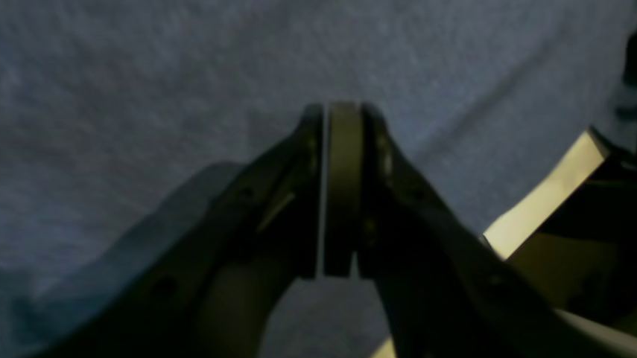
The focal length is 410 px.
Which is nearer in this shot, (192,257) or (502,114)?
(192,257)

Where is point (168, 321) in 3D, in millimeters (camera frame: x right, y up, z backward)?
(-21, -20, -60)

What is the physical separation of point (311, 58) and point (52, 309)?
0.422 ft

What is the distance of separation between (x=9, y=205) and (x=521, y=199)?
24.3 cm

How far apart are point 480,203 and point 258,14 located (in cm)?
15.4

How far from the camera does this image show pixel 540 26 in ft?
0.75

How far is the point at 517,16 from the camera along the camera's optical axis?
21.9 centimetres

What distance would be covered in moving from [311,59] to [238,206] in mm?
102

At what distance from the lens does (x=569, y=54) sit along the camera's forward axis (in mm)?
243

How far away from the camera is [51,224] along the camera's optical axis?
13.7 cm

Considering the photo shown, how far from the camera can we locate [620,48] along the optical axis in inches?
10.58

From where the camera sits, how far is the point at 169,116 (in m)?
0.15

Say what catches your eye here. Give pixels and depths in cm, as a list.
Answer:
- cloth (118, 29): 13.6 cm

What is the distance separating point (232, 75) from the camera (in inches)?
6.08

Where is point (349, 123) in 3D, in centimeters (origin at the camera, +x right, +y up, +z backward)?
(0.8, 1.4, -10.0)

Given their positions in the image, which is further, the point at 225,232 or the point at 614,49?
the point at 614,49

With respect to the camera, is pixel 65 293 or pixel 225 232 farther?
pixel 65 293

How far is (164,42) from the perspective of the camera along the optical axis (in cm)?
14.3
